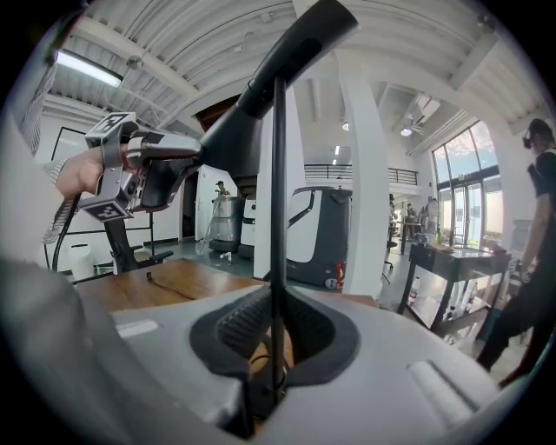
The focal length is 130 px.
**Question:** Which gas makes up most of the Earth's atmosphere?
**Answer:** Nitrogen

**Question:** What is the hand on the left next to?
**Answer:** The hand is next to a device with black-and-white square markers on it.

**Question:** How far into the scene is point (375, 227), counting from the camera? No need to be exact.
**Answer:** Somewhere near 741 millimetres.

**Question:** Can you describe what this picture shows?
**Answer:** A fisheye view from a gripper shows a dark upright pole in front, a hand with a device covered in black-and-white markers on the left, and a bright workshop-like hall with large machines and people behind.

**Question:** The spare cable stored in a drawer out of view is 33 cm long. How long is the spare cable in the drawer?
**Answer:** The spare cable is 33 cm long.

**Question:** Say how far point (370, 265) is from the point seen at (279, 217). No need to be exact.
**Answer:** roughly 950 millimetres

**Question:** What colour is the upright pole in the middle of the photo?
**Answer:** The pole is black.

